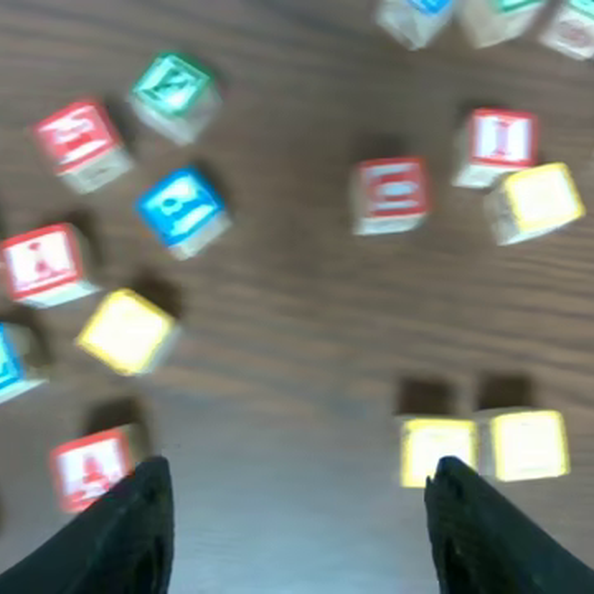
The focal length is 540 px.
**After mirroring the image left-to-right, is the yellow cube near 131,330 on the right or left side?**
right

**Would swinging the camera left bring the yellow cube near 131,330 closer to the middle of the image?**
yes

